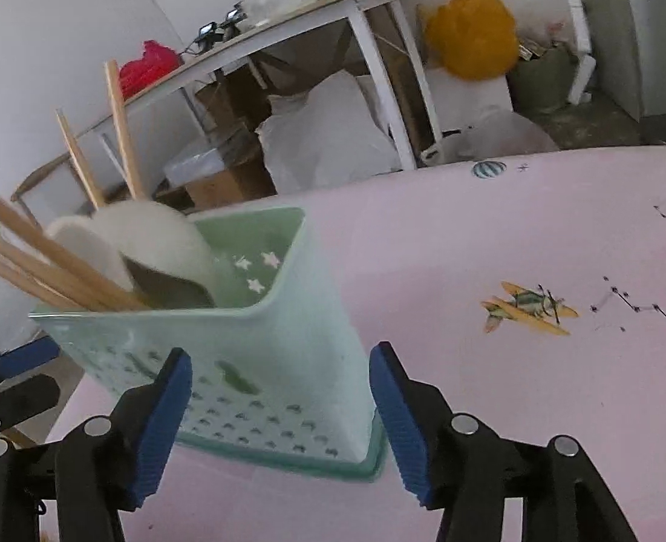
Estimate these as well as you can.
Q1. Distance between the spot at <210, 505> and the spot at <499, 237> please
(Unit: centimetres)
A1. About 29.9 cm, straight-line.

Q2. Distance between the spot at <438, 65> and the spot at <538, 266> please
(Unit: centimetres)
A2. About 147.0 cm, straight-line.

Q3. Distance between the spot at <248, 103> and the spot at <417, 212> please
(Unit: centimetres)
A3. About 180.4 cm, straight-line.

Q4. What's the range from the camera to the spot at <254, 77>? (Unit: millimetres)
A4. 1942 mm from the camera.

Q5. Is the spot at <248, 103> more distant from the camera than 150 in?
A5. no

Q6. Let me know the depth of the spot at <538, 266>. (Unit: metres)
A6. The spot at <538, 266> sits about 0.257 m away.

